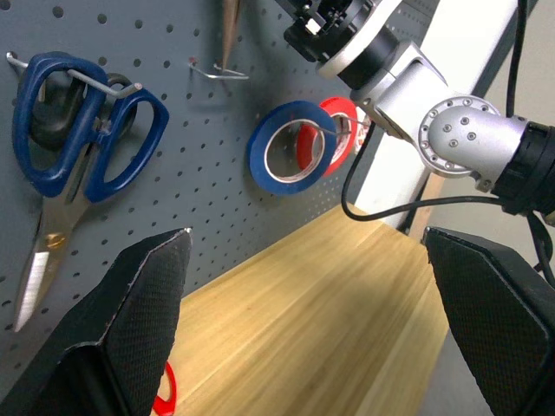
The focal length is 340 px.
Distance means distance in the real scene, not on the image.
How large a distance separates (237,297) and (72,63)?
33.2cm

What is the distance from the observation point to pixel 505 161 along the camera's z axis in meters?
0.226

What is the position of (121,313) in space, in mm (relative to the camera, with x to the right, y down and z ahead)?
(-29, 19, 63)

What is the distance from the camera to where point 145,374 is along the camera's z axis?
0.071 m

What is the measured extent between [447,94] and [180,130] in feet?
0.681

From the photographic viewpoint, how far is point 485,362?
0.074 metres

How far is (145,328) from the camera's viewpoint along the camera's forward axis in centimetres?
7.1

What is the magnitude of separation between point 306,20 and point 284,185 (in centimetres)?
22.7

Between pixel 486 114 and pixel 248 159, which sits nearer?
pixel 486 114

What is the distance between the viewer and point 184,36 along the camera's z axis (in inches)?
9.71

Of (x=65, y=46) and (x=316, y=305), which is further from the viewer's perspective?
(x=316, y=305)

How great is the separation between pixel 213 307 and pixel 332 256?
0.721 feet

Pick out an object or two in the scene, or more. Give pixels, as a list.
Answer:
- blue tape (286, 147)

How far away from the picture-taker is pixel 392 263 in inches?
22.84

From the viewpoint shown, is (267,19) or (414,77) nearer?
(414,77)

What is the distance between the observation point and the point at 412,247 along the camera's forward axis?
646 millimetres

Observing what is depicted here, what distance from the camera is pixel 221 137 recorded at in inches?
13.00

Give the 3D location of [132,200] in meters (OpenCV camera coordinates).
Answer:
(-0.122, -0.009, 0.288)
